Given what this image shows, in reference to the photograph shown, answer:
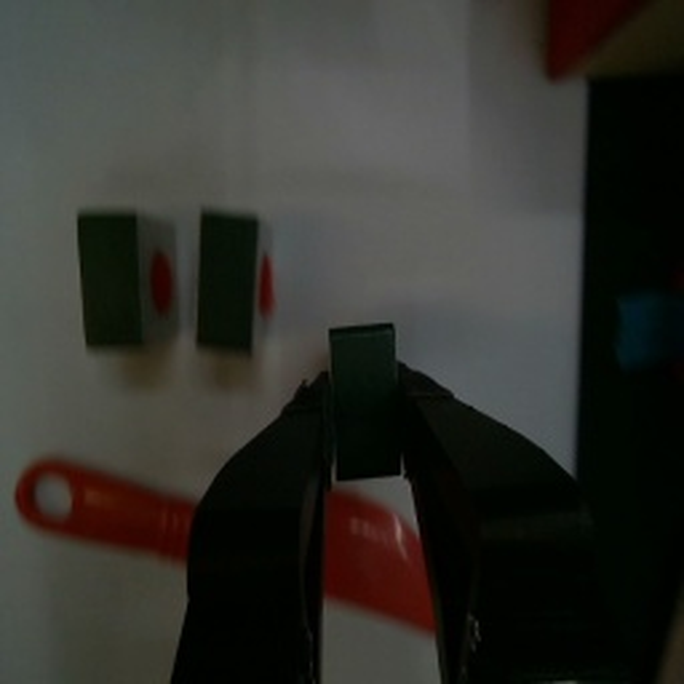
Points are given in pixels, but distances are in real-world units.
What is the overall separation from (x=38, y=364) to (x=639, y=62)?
0.860 feet

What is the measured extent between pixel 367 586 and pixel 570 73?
0.606 ft

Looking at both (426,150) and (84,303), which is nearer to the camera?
(84,303)

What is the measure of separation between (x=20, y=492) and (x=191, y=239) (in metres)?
0.112

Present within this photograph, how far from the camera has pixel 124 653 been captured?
0.621 ft

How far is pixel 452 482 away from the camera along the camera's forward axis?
0.087 metres

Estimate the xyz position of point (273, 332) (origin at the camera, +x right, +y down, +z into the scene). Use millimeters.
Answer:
(-30, -3, 180)

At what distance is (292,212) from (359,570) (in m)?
0.123

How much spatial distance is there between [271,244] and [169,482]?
0.090m

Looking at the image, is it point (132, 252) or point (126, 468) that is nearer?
point (132, 252)

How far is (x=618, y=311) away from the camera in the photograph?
0.607ft

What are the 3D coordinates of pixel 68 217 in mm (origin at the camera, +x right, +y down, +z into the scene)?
(-115, -39, 172)

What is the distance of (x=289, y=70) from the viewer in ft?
0.561

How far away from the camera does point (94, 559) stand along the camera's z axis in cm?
18.5

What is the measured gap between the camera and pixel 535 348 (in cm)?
18.5

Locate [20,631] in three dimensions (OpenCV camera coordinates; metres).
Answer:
(-0.146, 0.097, 0.186)

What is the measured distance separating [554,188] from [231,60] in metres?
0.142

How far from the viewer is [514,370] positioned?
0.185m

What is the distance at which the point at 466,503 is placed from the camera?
3.17 inches

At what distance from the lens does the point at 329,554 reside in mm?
189

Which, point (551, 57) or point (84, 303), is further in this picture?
point (551, 57)
